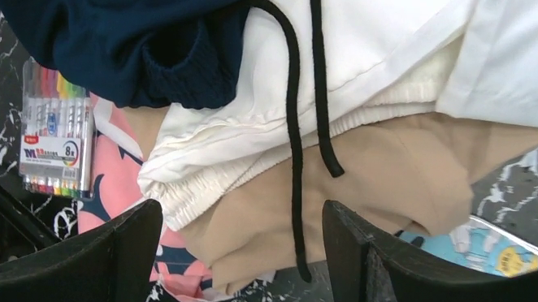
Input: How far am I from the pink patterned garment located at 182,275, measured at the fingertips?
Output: 0.173 m
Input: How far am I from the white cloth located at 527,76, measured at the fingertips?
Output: 0.166 m
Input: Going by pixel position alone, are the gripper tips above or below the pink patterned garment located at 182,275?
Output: above
